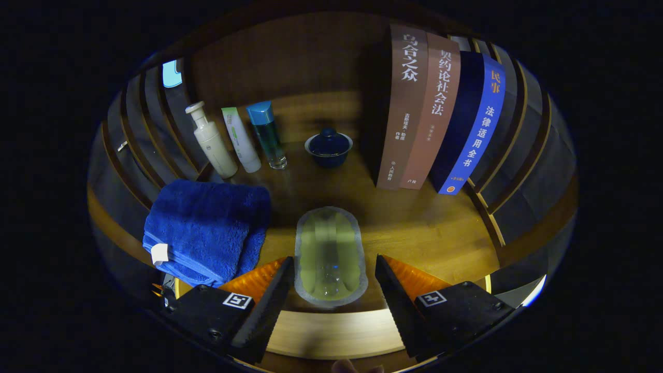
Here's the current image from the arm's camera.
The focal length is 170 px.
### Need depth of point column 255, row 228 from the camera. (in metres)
Maybe 0.186 m.

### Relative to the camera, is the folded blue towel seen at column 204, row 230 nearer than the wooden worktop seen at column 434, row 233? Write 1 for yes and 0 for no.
1

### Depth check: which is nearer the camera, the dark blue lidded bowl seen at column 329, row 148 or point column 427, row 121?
Point column 427, row 121, it seems.

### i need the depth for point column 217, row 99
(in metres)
Depth: 0.231 m.

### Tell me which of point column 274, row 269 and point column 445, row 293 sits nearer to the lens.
That's point column 445, row 293.

